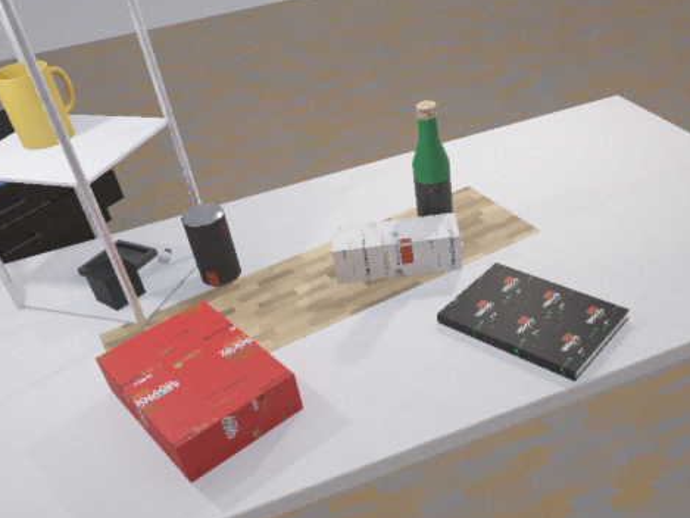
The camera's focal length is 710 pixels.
Operator: I need to know: is the cube at 109,284 over 500 mm from the camera?
1) No 2) Yes
Robot: 2
Operator: how about the book at 534,320, is it farther than 500 mm from the camera
1) No 2) Yes
Robot: 2
Operator: Q: distance between the cube at 109,284 and the mug at 30,105?
1) 167 mm 2) 276 mm 3) 61 mm 4) 101 mm
Robot: 2
Operator: With the mug at 30,105 as zero, what's the depth of the point at 80,255?
1) 245 mm 2) 2043 mm 3) 1008 mm 4) 498 mm
Robot: 1
Operator: Find the real distance, not the image one, between the book at 534,320 and the can at 211,245.
1) 748 mm 2) 507 mm
Robot: 2
Operator: The can at 211,245 is less than 3000 mm from camera, true?
1) Yes 2) No
Robot: 1
Operator: Which of the point at 111,336 or the point at 602,147 is the shorter distance from the camera?
1) the point at 602,147 2) the point at 111,336
Robot: 2
